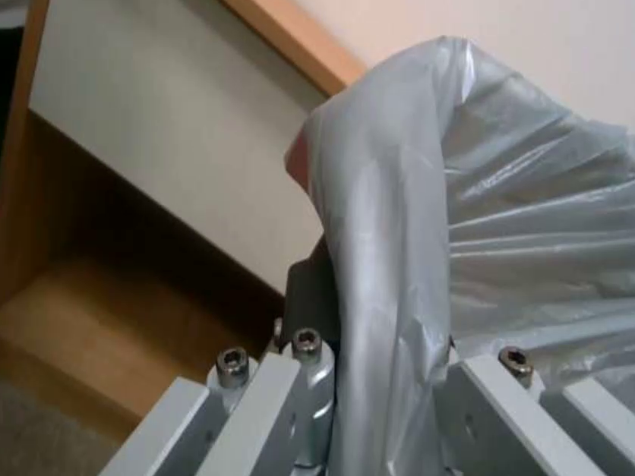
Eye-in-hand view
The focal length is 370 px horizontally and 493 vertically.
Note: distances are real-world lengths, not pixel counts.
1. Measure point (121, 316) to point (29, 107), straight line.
approx 26.3 cm
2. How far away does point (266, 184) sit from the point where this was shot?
The depth is 32.4 cm.
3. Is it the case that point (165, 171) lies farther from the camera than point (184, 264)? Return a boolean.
false
